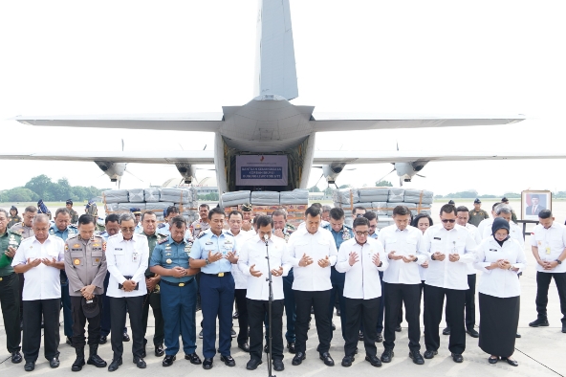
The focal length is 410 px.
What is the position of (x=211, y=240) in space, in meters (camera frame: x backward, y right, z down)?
(-4.46, -0.78, 0.57)

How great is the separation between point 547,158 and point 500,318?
50.9 feet

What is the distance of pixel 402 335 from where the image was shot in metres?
5.36

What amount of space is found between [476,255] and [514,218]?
15.9 ft

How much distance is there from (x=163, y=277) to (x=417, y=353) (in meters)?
2.88

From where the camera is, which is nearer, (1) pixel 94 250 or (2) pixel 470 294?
(1) pixel 94 250

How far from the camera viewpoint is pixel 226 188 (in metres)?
10.8

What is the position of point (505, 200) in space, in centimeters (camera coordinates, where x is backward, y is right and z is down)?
(-886, 486, 26)

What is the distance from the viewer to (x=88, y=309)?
4296 millimetres

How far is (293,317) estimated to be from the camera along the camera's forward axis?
16.7ft

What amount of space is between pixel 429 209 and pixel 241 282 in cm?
641

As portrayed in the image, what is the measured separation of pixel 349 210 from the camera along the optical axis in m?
9.26

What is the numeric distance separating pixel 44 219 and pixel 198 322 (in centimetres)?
261

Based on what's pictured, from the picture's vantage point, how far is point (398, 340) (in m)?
5.17

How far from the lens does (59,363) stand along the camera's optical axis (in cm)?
443

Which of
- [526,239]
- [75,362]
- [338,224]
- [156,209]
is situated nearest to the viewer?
[75,362]

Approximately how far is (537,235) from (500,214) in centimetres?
105

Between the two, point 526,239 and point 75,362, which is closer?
point 75,362

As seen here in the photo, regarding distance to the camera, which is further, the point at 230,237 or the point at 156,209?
the point at 156,209

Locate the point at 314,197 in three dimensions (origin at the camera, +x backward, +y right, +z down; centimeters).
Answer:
(-4137, 316, 93)

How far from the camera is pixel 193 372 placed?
13.6 ft

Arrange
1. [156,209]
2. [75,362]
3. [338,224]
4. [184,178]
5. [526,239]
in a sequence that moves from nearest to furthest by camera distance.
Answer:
1. [75,362]
2. [338,224]
3. [156,209]
4. [526,239]
5. [184,178]

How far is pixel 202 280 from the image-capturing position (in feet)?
14.5
